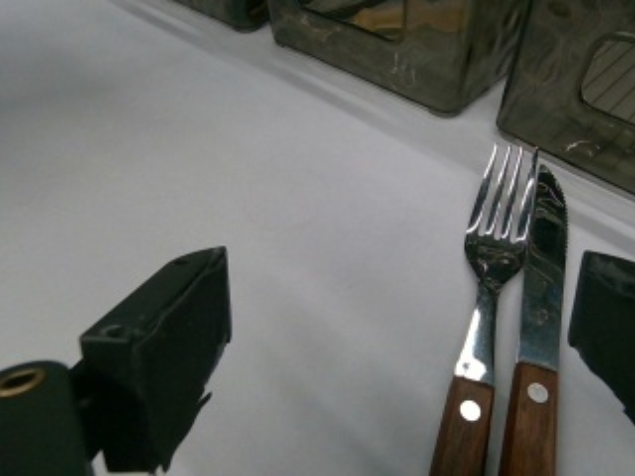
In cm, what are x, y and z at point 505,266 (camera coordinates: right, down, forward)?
(7.2, 1.1, 15.9)

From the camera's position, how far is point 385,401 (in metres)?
0.13

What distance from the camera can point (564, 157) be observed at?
0.19 metres

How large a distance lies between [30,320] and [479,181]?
0.19 meters

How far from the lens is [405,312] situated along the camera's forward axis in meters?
0.15

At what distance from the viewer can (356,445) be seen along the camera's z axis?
0.13m

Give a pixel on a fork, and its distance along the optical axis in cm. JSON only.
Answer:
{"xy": [491, 246], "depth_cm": 16.7}

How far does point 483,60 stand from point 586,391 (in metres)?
0.17

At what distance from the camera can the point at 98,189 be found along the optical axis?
0.22 meters

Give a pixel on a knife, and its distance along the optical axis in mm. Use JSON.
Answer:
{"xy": [544, 260], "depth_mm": 158}

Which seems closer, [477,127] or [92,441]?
[92,441]

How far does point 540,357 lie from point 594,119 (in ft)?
0.35

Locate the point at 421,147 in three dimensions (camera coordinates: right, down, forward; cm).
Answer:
(5.2, -4.5, 21.3)

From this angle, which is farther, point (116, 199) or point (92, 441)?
point (116, 199)

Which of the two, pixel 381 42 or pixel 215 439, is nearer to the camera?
pixel 215 439

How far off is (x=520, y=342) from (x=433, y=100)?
140 mm

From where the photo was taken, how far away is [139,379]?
0.203 feet

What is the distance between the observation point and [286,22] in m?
0.28

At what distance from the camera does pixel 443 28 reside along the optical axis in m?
0.20
